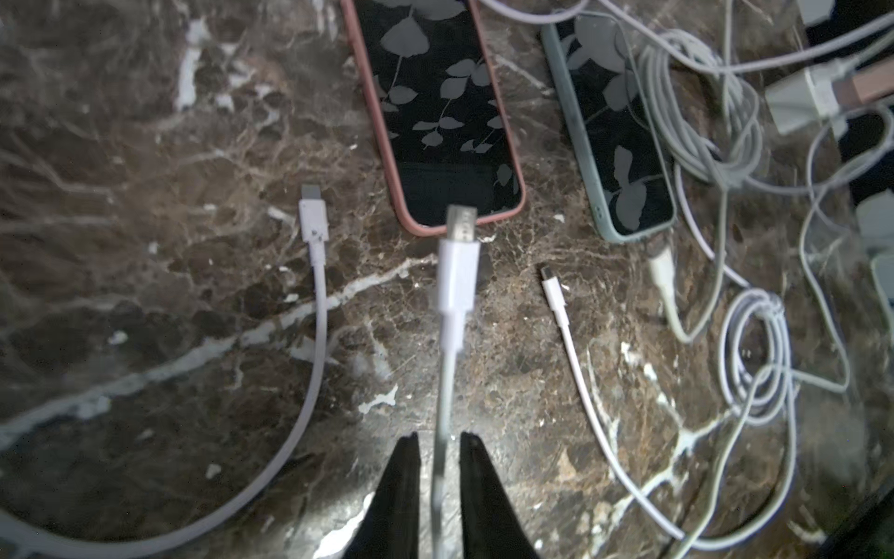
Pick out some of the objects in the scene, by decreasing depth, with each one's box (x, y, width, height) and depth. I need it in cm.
smartphone with teal case: [541, 14, 135, 229], 20.9 cm
smartphone with pink case: [341, 0, 185, 236], 15.9 cm

